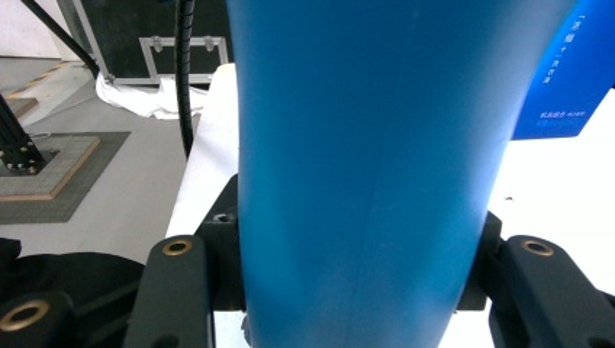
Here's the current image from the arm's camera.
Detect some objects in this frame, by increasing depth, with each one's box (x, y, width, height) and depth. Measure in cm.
- blue box: [512, 0, 103, 139]; 27.1 cm
- gray mat: [0, 132, 129, 93]; 120.8 cm
- white cloth: [96, 74, 111, 45]; 176.7 cm

